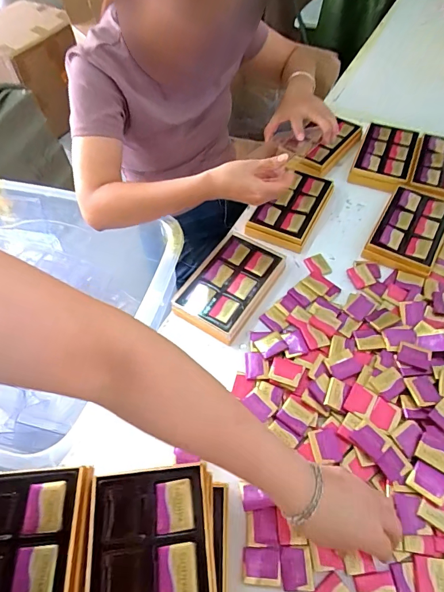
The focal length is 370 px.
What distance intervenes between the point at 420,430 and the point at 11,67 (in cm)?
239.5

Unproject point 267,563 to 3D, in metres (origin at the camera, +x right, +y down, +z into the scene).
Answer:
(0.049, 0.288, 0.402)

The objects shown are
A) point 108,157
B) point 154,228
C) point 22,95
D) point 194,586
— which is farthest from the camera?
point 22,95

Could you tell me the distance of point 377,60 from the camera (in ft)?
3.477

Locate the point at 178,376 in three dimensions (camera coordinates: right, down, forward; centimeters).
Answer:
(-3.3, 6.2, 28.8)

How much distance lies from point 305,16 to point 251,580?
2447 mm

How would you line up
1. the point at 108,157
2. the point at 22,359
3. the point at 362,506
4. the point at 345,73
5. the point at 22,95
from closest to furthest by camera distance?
the point at 22,359 < the point at 362,506 < the point at 108,157 < the point at 345,73 < the point at 22,95

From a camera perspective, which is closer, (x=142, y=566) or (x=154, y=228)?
(x=142, y=566)

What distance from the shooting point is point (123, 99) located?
63.4cm

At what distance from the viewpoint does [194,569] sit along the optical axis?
0.302 m

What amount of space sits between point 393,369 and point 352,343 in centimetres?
6.4

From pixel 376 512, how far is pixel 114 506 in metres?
0.239

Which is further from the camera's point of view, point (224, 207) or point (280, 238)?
point (224, 207)

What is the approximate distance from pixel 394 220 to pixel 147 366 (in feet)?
1.771

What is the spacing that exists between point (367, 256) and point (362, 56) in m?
0.800

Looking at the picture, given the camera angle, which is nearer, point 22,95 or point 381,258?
point 381,258

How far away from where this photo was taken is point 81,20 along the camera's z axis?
185.4 cm

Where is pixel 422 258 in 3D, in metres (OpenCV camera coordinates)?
(0.317, -0.059, 0.592)

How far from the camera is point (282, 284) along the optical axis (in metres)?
0.601

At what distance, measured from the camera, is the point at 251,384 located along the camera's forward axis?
51.8 cm

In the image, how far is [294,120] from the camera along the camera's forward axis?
652mm

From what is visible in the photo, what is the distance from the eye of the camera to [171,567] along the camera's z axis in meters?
0.302

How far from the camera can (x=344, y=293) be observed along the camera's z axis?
0.591 m
